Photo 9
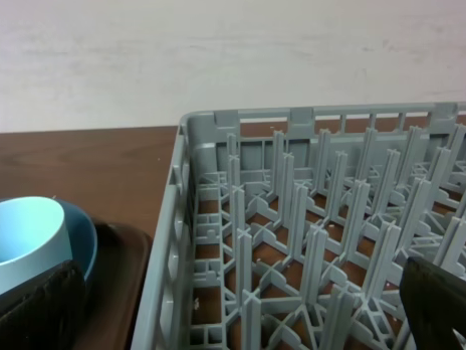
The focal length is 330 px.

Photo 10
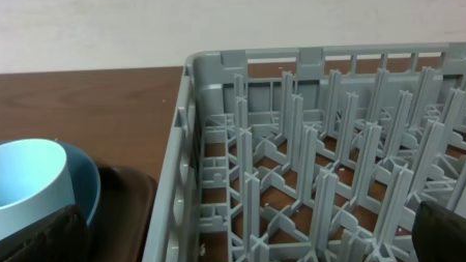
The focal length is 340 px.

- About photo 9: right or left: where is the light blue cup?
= left
